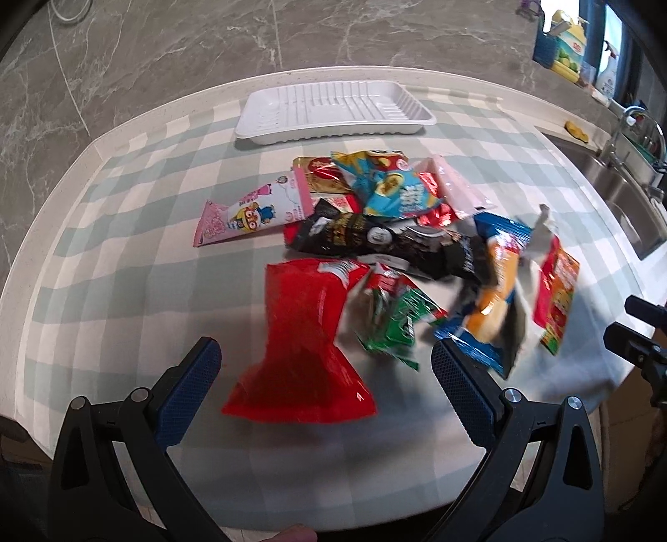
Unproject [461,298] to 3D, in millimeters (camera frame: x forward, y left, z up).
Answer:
(180, -104, -24)

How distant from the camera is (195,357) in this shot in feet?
0.28

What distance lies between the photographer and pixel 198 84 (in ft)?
1.19

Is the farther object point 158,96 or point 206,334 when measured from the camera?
point 158,96

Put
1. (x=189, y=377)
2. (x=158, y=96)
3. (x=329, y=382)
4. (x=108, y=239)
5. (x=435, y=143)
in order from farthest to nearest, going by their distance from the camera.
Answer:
(x=158, y=96) > (x=435, y=143) > (x=108, y=239) > (x=329, y=382) > (x=189, y=377)

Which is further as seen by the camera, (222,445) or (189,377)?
(222,445)

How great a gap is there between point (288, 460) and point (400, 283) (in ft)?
0.45

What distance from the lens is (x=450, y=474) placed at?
0.11 meters

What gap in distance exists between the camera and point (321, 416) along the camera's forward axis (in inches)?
4.35

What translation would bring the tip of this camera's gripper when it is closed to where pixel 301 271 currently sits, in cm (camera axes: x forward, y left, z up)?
(2.5, 1.5, 3.3)

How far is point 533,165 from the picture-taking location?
291mm

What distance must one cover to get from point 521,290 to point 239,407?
20.5cm

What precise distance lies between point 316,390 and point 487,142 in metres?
0.42

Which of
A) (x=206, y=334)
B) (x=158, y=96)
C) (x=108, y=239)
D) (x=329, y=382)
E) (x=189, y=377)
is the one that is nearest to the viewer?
(x=189, y=377)

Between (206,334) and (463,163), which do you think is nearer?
(206,334)

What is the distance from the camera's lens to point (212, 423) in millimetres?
135

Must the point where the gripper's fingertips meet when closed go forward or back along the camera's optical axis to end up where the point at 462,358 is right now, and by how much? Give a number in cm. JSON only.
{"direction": "back", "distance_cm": 4.5}

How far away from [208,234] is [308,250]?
9.9 centimetres

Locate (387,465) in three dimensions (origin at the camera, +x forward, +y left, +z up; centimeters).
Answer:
(11.9, -3.6, -11.9)

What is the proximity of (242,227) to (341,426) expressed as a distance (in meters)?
0.17

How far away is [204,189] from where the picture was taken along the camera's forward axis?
27.0 centimetres

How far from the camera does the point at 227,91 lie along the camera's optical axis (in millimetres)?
380

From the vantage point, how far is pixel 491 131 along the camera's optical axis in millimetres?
349

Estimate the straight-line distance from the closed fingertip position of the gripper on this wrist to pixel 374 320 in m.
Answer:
0.04

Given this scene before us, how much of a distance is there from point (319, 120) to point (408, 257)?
288 mm

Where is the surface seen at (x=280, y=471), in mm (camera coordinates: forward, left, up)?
(119, 29, -124)

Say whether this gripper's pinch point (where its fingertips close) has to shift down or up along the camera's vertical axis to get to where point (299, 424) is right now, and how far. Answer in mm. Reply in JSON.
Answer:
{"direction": "down", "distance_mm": 61}
